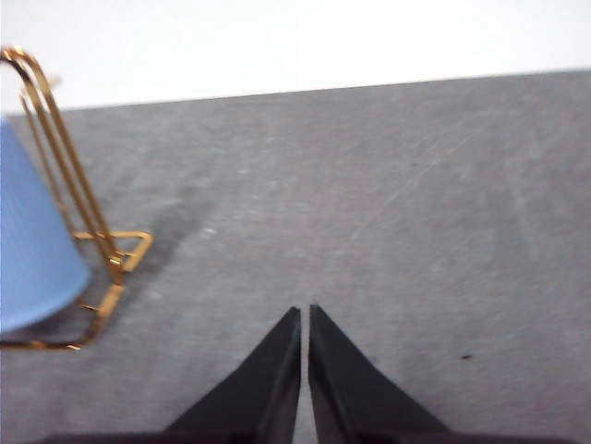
Input: Depth reading at the gold rack at (111, 251)?
Output: 31.7 centimetres.
Input: Operator check: the gold rack at (111, 251) left or right of TCP?
Output: Left.
